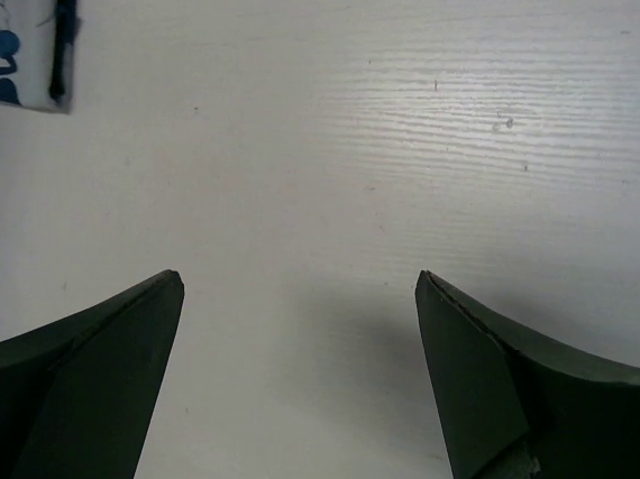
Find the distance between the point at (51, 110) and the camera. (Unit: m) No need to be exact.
Around 0.34 m.
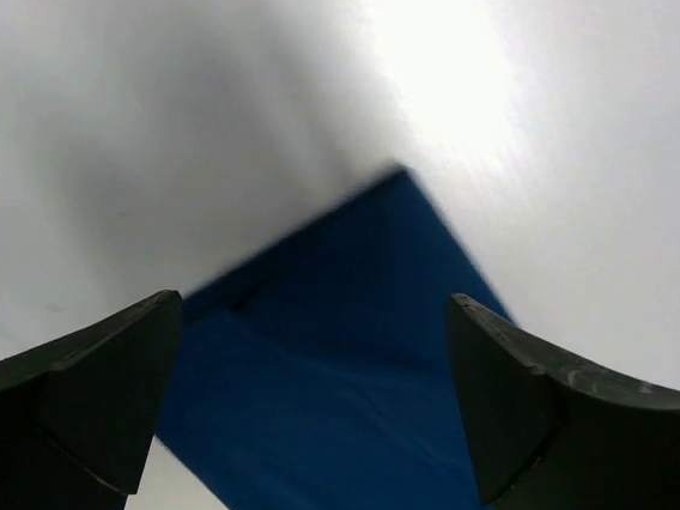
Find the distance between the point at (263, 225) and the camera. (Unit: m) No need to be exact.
Around 0.21 m.
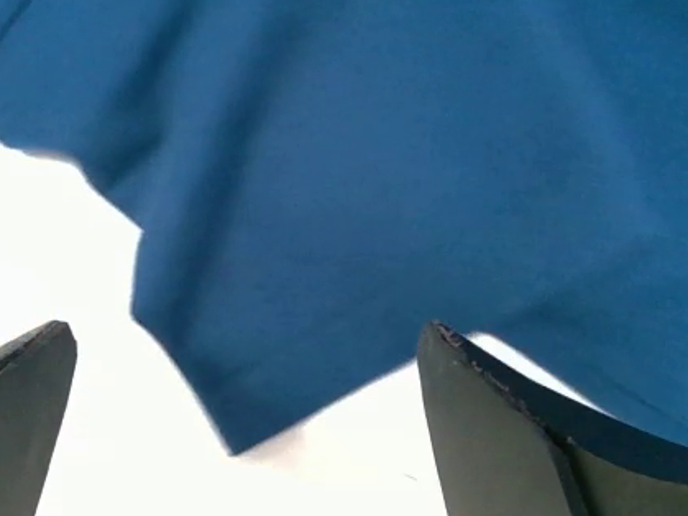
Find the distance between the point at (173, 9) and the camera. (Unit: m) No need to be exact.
Around 0.20 m.
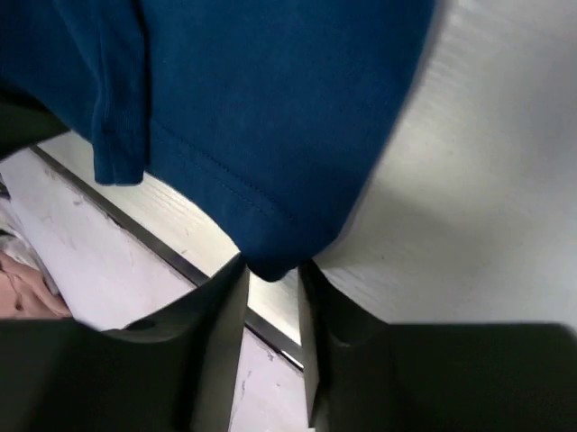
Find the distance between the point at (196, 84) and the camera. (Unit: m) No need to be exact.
Around 0.12 m.
